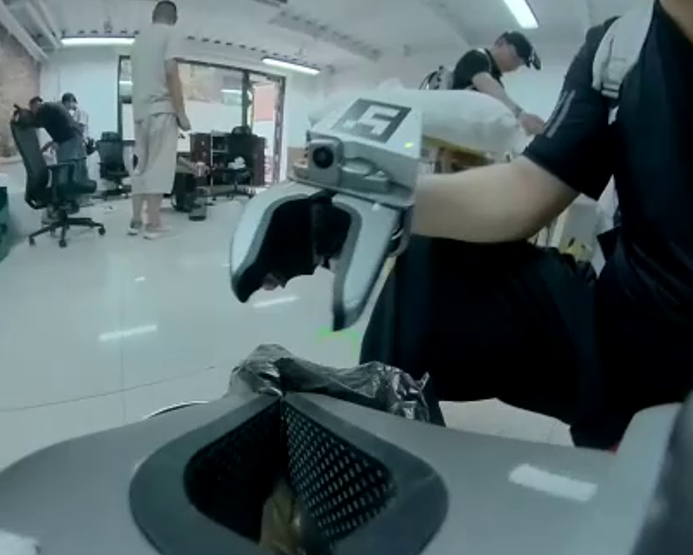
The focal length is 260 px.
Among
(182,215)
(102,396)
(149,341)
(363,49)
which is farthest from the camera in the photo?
(363,49)

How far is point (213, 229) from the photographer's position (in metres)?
2.133

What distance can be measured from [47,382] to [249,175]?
3899mm

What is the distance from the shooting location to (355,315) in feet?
0.459

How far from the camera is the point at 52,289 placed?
2.630 feet

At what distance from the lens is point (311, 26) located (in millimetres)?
3181

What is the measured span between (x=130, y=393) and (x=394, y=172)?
83.5 cm

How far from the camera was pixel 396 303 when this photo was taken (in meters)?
0.436

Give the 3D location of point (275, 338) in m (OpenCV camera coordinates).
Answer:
(-0.260, 0.231, 0.946)

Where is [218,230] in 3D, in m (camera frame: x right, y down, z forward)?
(-1.116, -0.420, 2.094)

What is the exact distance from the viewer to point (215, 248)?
1695 mm

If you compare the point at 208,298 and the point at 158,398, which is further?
the point at 208,298

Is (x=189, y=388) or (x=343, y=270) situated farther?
(x=189, y=388)

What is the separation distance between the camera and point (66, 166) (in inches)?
46.48

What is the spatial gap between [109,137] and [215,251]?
3999 mm

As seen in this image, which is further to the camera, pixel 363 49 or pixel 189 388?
pixel 363 49

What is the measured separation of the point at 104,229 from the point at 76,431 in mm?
2040

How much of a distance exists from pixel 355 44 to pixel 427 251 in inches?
210.09

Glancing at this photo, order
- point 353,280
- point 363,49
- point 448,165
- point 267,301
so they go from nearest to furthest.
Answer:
point 353,280, point 448,165, point 267,301, point 363,49

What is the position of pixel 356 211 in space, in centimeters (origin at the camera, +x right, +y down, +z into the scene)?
(0.8, -4.5, 17.9)

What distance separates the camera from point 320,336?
3.329 ft

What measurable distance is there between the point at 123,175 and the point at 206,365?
450.7cm

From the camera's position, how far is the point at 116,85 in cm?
276.9
